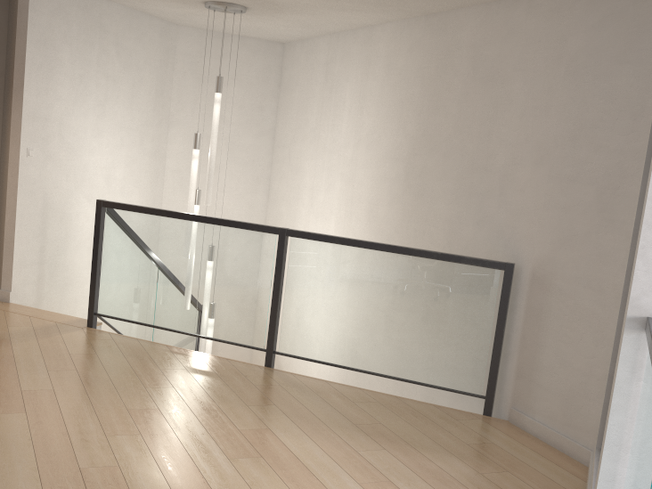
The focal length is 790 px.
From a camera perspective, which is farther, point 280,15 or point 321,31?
point 321,31

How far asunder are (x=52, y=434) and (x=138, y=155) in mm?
4560

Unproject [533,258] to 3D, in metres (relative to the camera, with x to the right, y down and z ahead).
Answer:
(1.29, 0.09, 4.93)

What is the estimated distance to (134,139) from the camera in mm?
7974

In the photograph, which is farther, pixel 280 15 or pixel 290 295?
pixel 280 15

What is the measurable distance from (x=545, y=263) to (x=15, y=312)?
4.14 metres

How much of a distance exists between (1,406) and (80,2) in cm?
402

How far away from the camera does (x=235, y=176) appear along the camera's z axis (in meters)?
8.94

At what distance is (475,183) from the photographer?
553 cm

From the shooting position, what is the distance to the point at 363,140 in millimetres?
7068

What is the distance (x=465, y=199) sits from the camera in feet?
18.5

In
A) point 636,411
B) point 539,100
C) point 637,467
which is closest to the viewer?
point 637,467

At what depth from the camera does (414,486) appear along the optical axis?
385cm

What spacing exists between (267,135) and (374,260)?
4.08 m

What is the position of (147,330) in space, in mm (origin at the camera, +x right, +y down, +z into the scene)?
(-1574, 754, 6920)

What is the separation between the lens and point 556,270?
4.74m

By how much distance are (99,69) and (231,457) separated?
458 centimetres

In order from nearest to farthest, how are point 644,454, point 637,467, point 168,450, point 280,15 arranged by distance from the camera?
point 644,454 < point 637,467 < point 168,450 < point 280,15

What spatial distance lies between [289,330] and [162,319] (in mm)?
1037

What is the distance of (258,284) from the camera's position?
5613 millimetres

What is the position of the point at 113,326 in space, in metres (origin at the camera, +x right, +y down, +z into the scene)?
(-1.74, 0.67, 6.42)

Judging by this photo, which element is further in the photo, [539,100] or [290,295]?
[290,295]

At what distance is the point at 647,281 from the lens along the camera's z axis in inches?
115
